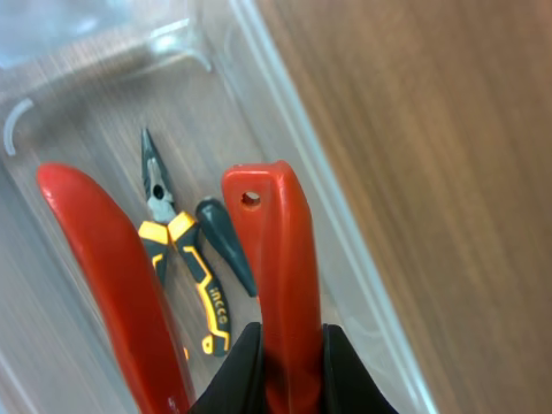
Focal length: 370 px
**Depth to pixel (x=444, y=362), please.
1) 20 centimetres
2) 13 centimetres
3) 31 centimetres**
3

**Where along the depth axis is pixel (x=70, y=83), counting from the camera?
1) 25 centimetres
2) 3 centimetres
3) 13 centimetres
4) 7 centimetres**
1

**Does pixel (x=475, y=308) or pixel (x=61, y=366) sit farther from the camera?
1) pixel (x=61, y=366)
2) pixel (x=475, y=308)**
2

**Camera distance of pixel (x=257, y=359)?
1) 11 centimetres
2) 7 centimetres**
2

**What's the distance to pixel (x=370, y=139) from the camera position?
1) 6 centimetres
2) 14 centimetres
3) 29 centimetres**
3

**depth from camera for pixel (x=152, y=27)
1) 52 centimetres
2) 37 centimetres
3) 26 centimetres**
3

